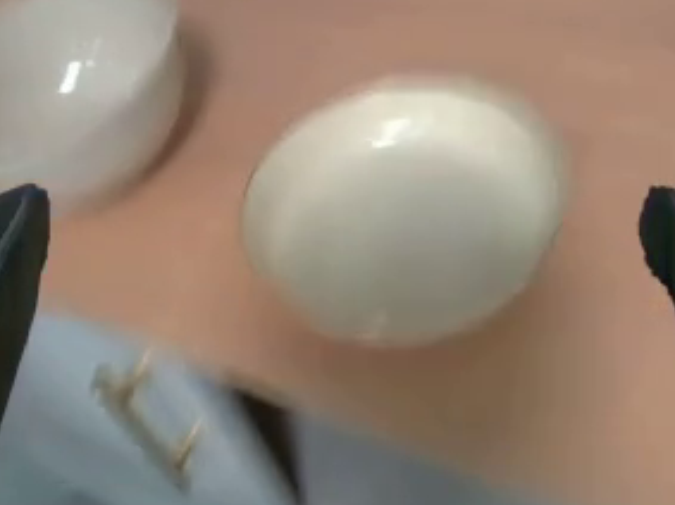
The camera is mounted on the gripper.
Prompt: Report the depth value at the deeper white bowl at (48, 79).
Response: 44.7 cm from the camera.

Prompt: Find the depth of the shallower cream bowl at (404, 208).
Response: 35.2 cm or so.

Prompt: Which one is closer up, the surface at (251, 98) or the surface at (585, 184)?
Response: It's the surface at (585, 184).

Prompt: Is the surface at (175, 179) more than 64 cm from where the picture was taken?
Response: no

